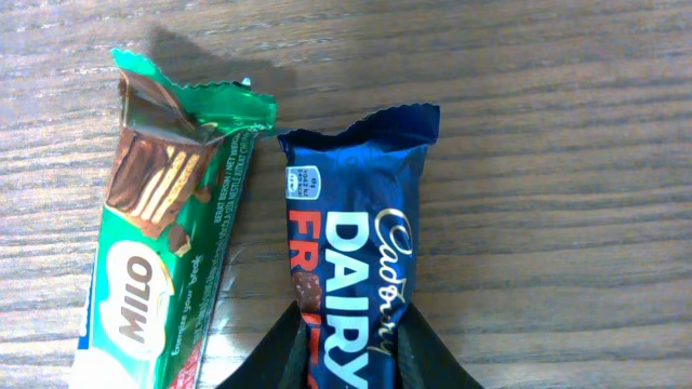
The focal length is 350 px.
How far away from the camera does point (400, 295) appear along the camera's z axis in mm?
77

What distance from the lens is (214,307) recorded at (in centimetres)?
10.1

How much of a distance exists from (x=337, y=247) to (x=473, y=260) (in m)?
0.04

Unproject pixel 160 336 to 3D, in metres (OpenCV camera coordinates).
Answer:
(-0.044, 0.033, 0.081)

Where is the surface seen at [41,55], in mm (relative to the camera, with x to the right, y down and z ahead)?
(-86, -39, 97)

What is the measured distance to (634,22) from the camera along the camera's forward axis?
0.09m

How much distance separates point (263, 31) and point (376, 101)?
1.40 inches

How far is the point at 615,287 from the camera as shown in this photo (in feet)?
0.31

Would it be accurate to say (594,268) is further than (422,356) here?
Yes

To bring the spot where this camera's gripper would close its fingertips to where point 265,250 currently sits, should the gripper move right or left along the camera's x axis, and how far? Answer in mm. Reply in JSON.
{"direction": "left", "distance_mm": 23}

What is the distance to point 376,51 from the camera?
3.65 inches

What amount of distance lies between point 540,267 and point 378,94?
6.4 cm

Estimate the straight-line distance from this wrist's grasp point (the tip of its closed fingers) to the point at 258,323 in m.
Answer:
0.03

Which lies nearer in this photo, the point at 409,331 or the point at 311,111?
the point at 409,331

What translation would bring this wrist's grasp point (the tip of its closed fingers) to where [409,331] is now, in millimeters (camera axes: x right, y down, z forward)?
(14, -5, -21)

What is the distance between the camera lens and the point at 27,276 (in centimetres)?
10.3

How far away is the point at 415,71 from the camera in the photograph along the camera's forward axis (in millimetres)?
93

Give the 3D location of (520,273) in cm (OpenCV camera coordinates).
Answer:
(4.7, 2.2, 9.6)

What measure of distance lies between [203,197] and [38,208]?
0.06 meters

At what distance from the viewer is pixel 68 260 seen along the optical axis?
0.10 m

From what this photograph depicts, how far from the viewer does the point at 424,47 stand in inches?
3.62

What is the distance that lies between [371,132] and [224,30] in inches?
2.01

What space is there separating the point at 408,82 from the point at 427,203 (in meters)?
0.03

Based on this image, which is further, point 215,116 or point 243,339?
point 243,339
